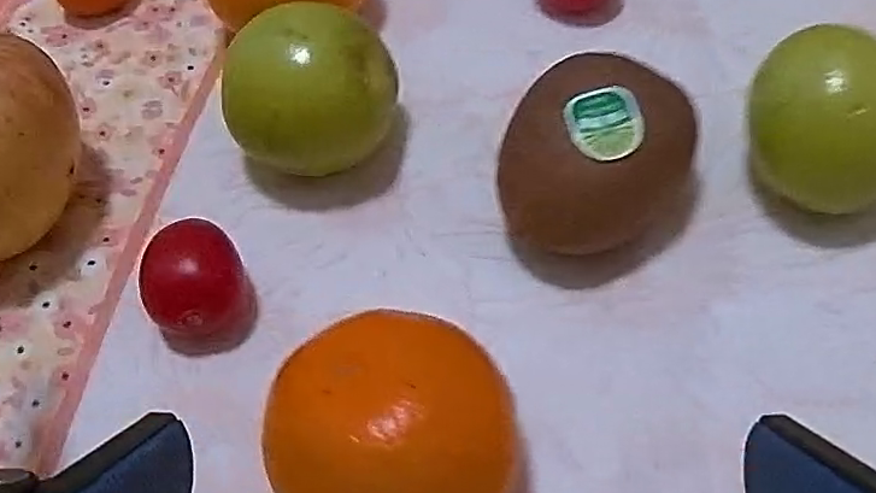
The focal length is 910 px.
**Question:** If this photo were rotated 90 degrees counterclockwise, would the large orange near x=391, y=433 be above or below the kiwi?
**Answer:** Below.

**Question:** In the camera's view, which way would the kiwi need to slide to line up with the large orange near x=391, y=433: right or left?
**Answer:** Left.

